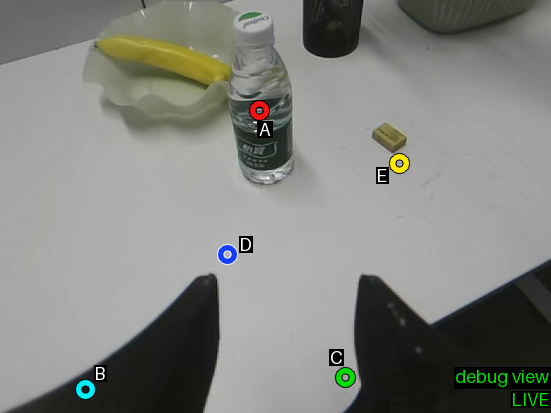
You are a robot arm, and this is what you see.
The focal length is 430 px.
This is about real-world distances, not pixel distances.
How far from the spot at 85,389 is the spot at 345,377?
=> About 29.8 centimetres
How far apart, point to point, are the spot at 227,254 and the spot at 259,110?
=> About 13.6 centimetres
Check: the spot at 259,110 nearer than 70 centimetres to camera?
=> Yes
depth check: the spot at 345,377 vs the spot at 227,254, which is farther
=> The spot at 227,254
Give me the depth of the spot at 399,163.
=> About 45.9 centimetres
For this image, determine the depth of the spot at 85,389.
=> About 6.8 centimetres
